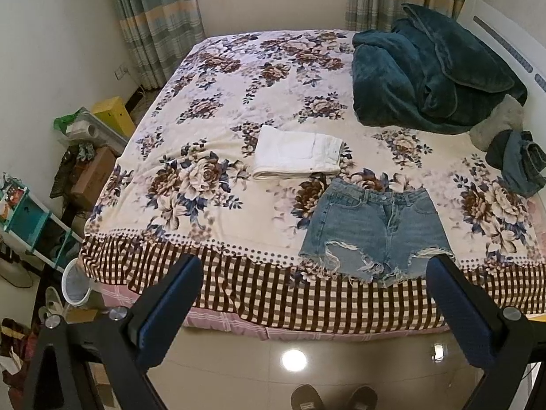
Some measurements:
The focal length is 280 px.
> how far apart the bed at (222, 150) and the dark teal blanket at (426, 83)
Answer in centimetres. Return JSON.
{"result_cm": 69.5}
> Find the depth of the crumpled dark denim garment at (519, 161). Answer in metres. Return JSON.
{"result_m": 0.716}
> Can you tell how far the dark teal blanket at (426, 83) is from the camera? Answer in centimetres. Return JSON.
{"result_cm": 82.4}
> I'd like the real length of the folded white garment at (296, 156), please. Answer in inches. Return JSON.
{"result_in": 9.8}
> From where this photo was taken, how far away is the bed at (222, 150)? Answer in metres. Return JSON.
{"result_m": 0.820}
